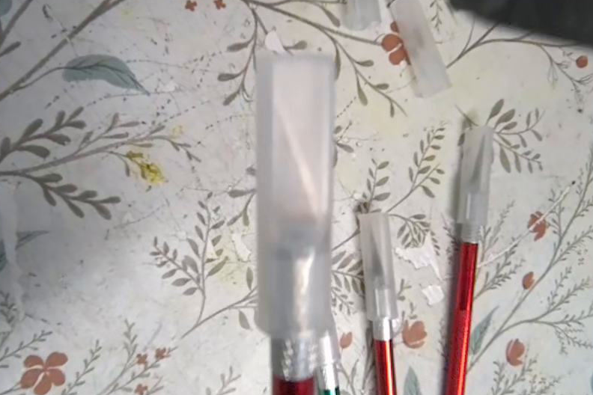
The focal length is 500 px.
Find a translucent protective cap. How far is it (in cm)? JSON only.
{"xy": [476, 164], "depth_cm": 21.9}
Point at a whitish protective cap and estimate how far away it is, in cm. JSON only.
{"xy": [431, 76], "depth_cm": 20.7}
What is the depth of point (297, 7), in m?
0.197
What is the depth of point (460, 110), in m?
0.224
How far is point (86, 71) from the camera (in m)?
0.170
